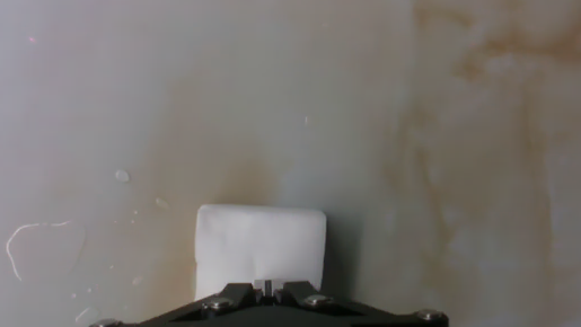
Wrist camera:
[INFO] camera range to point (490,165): 30 centimetres.
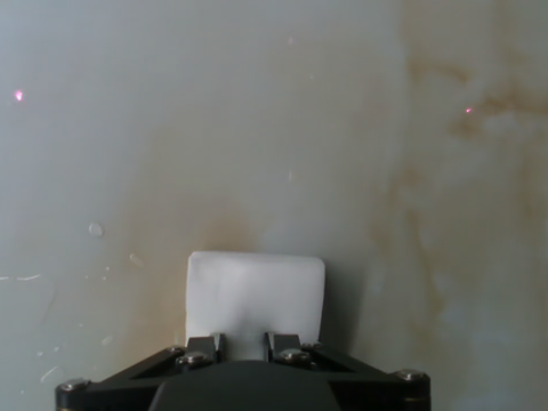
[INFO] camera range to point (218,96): 28 centimetres.
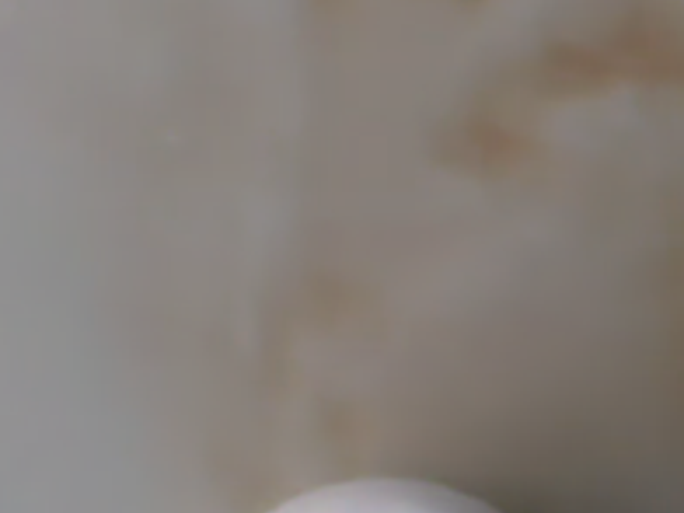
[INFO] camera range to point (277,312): 28 centimetres.
